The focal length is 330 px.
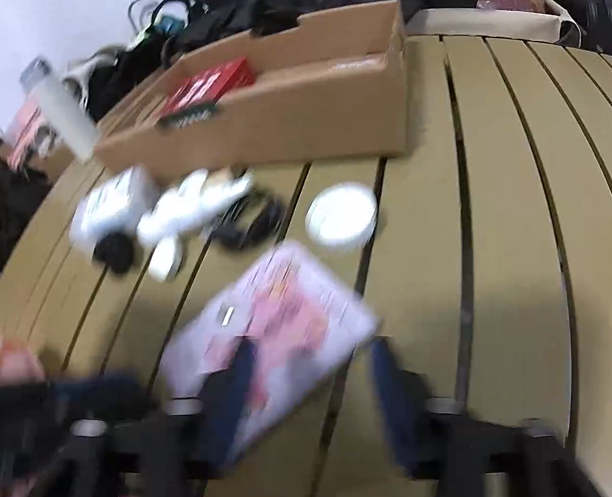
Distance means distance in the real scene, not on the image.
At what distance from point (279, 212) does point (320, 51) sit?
0.26 metres

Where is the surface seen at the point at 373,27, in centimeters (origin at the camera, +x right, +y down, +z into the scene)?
(7.5, -25.4, 30.8)

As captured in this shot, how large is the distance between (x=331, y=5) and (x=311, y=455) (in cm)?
78.6

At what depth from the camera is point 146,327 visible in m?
0.21

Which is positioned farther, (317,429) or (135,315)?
(135,315)

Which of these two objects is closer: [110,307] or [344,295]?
[344,295]

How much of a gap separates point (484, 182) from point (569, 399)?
0.465ft

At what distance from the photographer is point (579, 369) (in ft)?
0.35

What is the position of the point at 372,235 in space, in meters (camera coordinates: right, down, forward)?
(0.040, -0.008, 0.195)

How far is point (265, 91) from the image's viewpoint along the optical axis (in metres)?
0.20

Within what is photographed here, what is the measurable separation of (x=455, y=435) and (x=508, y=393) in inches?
3.22

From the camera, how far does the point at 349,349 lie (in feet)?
0.50

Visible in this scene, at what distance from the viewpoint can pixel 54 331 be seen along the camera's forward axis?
0.25 metres

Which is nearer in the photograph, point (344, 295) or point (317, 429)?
point (317, 429)

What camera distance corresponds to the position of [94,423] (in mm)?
66

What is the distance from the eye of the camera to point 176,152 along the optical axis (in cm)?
26.8

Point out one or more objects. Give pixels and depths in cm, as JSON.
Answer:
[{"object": "white bottle", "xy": [63, 111], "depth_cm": 41.3}]

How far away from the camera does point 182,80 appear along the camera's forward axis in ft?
1.31
